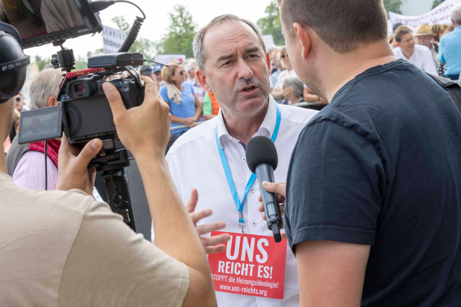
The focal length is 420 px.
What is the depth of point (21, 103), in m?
7.902
